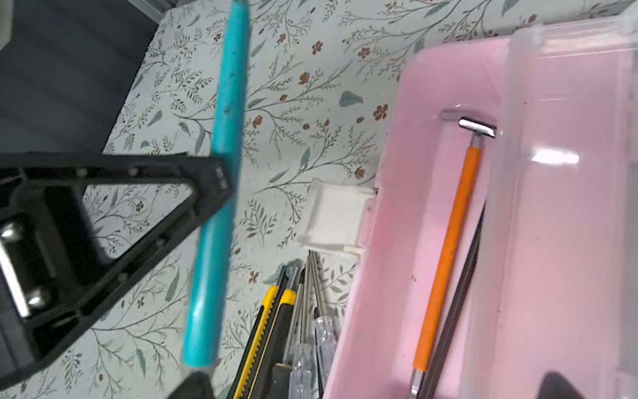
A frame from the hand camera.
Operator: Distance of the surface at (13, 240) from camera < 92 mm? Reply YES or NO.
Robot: NO
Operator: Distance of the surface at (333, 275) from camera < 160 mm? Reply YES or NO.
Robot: NO
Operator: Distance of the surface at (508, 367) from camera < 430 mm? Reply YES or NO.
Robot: YES
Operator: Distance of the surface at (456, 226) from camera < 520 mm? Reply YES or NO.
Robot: YES
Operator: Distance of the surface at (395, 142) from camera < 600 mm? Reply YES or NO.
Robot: YES
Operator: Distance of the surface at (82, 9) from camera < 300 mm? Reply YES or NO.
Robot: NO
